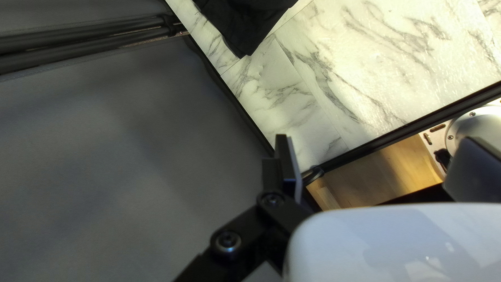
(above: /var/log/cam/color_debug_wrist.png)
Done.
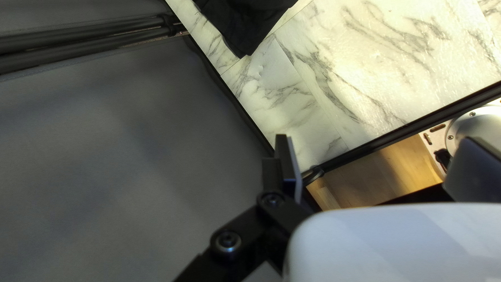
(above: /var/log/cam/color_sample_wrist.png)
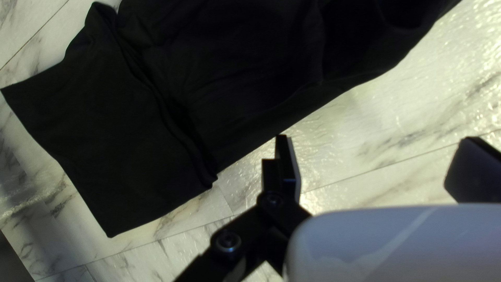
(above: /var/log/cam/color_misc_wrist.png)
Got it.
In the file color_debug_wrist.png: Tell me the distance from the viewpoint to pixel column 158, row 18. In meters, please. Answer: Approximately 0.616 metres.
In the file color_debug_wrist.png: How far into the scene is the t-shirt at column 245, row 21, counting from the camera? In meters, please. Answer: Roughly 0.592 metres.
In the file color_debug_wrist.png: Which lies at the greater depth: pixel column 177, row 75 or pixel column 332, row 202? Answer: My answer is pixel column 332, row 202.
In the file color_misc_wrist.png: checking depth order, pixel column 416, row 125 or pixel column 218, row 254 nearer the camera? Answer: Looks like pixel column 218, row 254.
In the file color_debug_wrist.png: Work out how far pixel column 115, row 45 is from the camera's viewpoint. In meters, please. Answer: About 0.499 metres from the camera.
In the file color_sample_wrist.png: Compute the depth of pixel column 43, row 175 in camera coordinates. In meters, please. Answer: It's 0.328 metres away.
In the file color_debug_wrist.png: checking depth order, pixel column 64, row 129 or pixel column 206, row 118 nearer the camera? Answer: Pixel column 64, row 129 is the nearer one.
